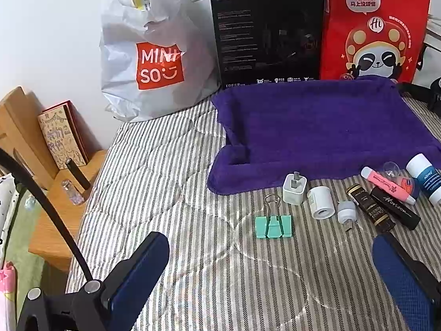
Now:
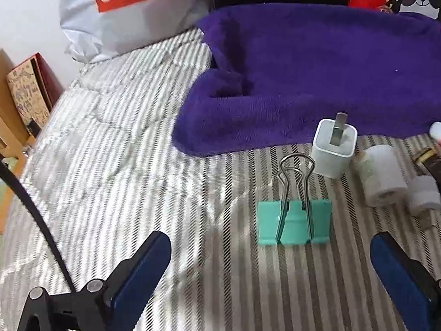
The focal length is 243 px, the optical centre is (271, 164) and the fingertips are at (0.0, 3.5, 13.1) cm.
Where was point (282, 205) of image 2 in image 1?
[267, 218]
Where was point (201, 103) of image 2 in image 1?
[224, 168]
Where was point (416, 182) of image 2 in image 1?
[341, 205]
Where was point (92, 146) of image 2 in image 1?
[151, 188]
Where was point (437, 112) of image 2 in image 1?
[377, 156]
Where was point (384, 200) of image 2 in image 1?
[321, 215]
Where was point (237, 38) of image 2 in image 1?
[239, 116]
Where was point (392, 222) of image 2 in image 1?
[329, 227]
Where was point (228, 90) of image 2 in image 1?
[238, 158]
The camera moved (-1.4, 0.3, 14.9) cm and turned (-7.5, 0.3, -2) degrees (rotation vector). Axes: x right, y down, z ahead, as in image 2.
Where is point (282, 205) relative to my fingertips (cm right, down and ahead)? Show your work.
Match in image 1: (267, 218)
Lens distortion: small
Corrected for the turn = (267, 218) rotated by (7.5, -0.3, 2) degrees = (265, 185)
Disparity in y = 185 − 205 = -20 px
Pixels from centre = 185 − 164 = 21 px
Depth = (focal length × move down − pixels from centre × move ahead) ÷ disparity = (243 × 0.3 − 21 × 14.9) ÷ (-20) = (72.9 − 312.9) ÷ (-20) = -240 ÷ (-20) = 12.0 cm
Right of the camera = (x − centre x) × depth ÷ focal length = (282 − 271) × 12.0 ÷ 243 = 0.5 cm
Down from the camera = (y − centre y) × depth ÷ focal length = (205 − 164) × 12.0 ÷ 243 = 2.0 cm
From the fingertips = (right, down, depth) − fingertips = (0.5, 2.0, 12.0) − (0.0, 3.5, 13.1) = (0.5, -1.5, -1.1) cm
Would the fingertips close on that exact spot? maybe
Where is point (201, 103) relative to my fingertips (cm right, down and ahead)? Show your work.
Match in image 1: (224, 168)
Lens distortion: too large to triangulate
Depth by eye ≈ 15.3 cm
Right of the camera ≈ -4.6 cm
Down from the camera ≈ -4.0 cm
From the fingertips = (right, down, depth) − fingertips = (-4.6, -4.0, 15.3) − (0.0, 3.5, 13.1) = (-4.6, -7.5, 2.2) cm
Would the fingertips close on that exact spot? no
